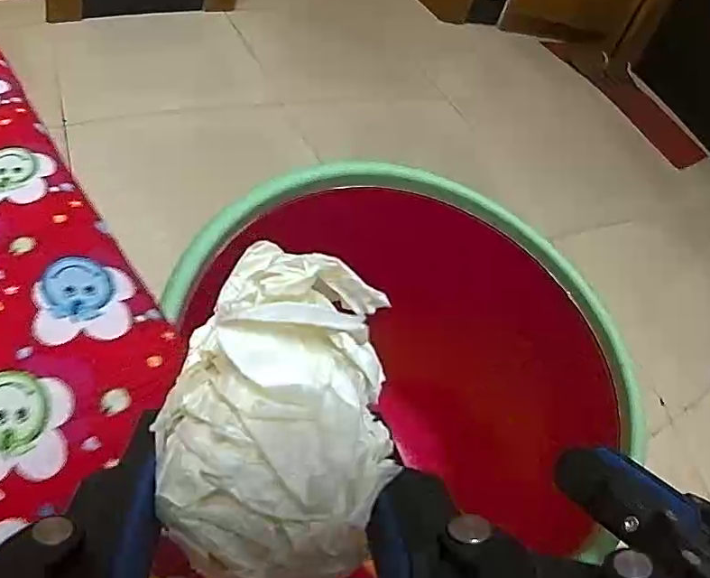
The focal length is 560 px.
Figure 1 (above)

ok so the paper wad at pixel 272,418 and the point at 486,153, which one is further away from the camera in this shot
I'd go with the point at 486,153.
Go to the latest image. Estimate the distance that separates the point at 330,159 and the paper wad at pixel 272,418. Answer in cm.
111.4cm or so.
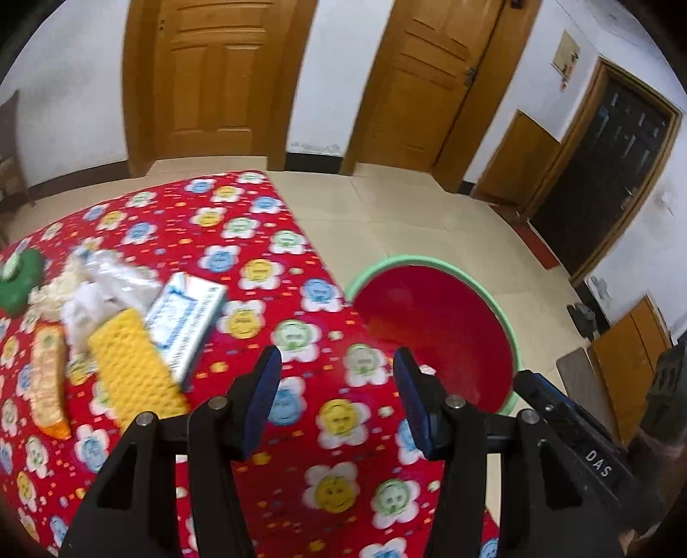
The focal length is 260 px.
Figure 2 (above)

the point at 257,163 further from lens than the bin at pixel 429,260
Yes.
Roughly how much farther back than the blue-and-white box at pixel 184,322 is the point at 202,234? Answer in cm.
by 8.5cm
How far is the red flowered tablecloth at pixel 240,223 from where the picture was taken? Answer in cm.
27.4cm from the camera.
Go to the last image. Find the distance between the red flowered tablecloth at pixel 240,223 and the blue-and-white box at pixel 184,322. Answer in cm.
Approximately 14.3cm.
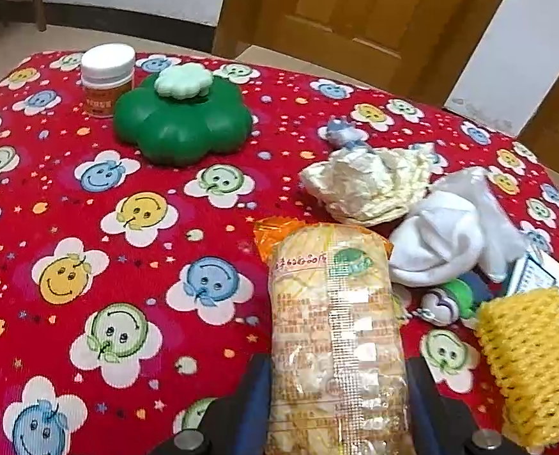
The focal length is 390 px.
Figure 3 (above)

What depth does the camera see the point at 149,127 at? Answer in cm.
About 22.9cm from the camera.
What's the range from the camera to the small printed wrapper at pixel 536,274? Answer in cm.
The depth is 21.0cm.
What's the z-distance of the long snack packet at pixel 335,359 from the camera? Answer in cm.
10.4cm, roughly.
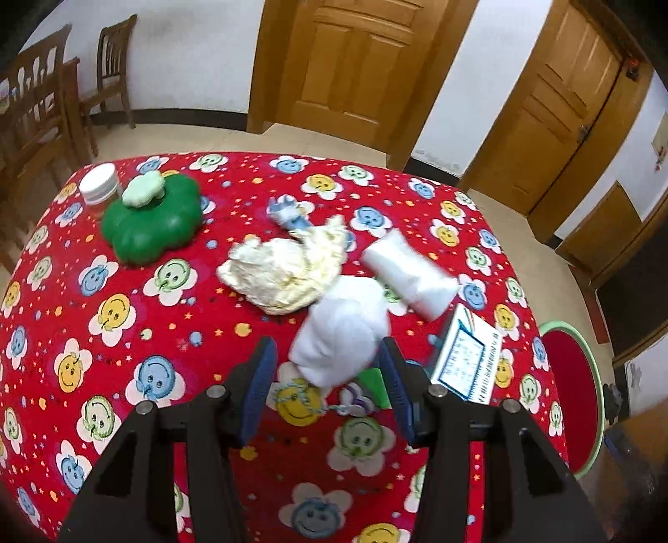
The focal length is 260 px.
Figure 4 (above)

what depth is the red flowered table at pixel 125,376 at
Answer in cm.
It's about 10.9cm away.
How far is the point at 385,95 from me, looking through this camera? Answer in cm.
Around 120.3cm.
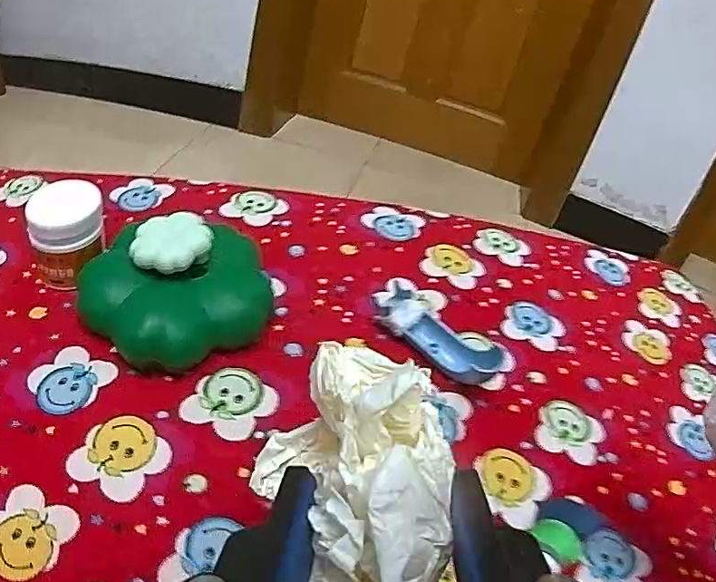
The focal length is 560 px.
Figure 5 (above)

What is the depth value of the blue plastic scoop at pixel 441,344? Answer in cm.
Looks like 26.3cm.
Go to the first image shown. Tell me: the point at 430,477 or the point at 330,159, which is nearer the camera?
The point at 430,477.
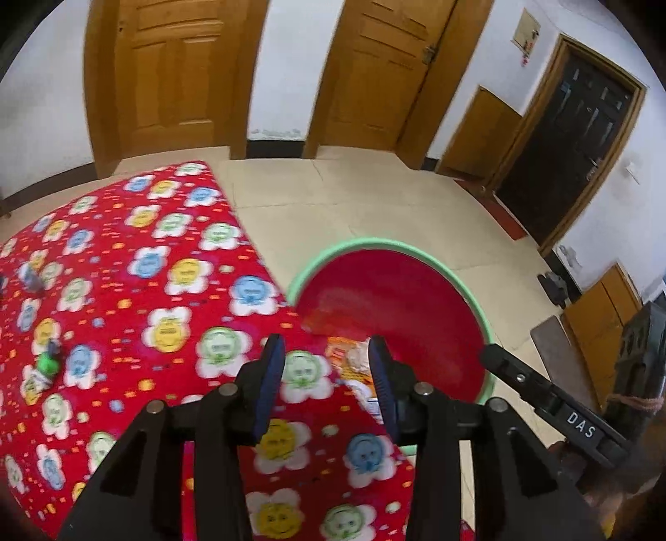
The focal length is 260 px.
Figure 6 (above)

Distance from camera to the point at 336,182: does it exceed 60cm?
Yes.
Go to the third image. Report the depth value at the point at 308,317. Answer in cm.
Close to 11.3cm.
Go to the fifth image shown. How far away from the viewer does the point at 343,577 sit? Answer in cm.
10.1cm, roughly.
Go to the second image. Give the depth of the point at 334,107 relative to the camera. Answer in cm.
Roughly 120.5cm.
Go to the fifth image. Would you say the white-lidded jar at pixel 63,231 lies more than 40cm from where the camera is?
No.
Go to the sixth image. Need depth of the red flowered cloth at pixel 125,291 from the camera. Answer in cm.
16.2cm.
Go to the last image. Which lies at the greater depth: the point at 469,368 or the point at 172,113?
The point at 172,113 is farther.
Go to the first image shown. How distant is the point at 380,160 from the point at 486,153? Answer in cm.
32.8cm or so.
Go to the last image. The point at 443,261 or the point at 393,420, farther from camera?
The point at 443,261.
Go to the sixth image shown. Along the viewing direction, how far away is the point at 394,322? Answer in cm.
The depth is 40.9cm.
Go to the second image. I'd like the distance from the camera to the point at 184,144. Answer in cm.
Looks like 127.5cm.
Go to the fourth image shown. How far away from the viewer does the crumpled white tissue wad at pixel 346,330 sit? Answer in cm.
Close to 12.3cm.
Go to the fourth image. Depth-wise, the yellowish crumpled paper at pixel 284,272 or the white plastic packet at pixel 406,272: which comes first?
The yellowish crumpled paper.
